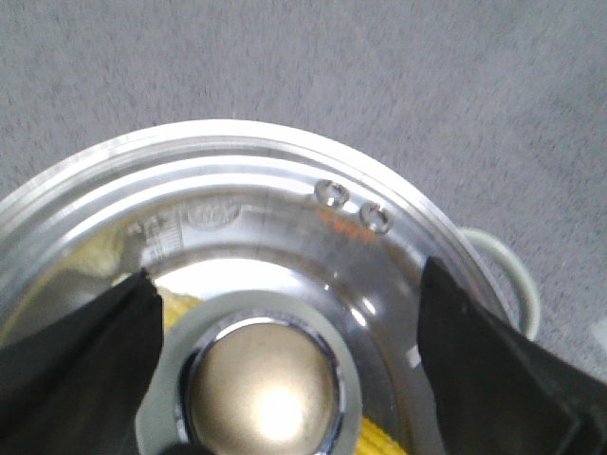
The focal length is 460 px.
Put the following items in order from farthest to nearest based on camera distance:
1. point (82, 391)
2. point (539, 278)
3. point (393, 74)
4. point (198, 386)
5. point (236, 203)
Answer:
point (393, 74) → point (539, 278) → point (236, 203) → point (198, 386) → point (82, 391)

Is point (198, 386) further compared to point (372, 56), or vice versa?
point (372, 56)

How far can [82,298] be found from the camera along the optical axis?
225 millimetres

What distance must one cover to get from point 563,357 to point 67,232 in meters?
0.349

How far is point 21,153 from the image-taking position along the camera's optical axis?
353 millimetres

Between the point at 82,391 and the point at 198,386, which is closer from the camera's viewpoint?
the point at 82,391

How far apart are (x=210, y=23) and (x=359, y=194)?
11.96 inches

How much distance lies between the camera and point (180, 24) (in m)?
0.441

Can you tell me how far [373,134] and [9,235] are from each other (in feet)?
1.007

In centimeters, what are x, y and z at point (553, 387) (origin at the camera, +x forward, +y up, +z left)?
(7.0, -2.7, -3.7)

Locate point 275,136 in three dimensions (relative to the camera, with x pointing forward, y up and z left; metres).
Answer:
(0.220, 0.033, 0.014)

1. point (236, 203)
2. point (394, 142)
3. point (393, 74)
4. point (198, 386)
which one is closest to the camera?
point (198, 386)

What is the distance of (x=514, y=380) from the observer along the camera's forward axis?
7.8cm

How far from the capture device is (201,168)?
8.72 inches

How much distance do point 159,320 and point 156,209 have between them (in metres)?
0.117

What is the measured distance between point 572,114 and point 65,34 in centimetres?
49.1

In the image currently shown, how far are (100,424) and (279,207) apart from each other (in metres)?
0.160

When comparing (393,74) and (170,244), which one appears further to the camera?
(393,74)

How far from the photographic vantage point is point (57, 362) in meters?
0.073

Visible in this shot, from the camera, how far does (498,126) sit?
453 mm

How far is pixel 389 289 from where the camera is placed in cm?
25.0

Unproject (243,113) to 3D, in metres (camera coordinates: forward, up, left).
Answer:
(0.408, 0.082, 0.053)

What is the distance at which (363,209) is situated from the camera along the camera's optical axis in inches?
8.96
